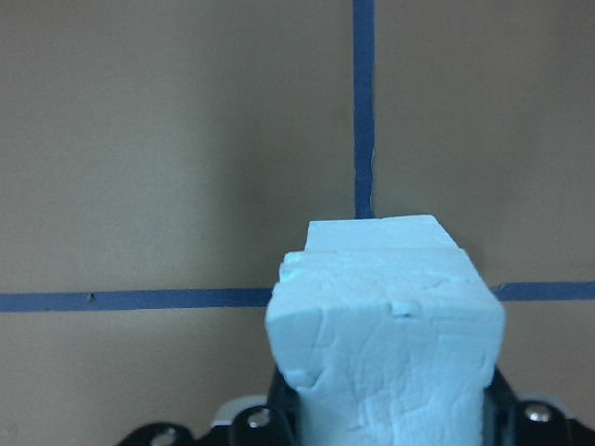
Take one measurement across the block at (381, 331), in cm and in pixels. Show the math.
Physical size ≈ 6.3 cm
Endpoints: (268, 331), (501, 331)
Size in pixels = 501 - 268 = 233 px
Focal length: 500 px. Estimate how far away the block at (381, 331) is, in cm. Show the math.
Depth = focal length * physical size / size in pixels = 500 * 6.3 / 233 = 13.5 cm
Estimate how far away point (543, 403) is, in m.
0.114
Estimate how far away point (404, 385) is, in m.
0.143
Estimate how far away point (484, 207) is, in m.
0.248
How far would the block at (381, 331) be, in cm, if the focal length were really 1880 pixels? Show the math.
Depth = focal length * physical size / size in pixels = 1880 * 6.3 / 233 = 50.8 cm
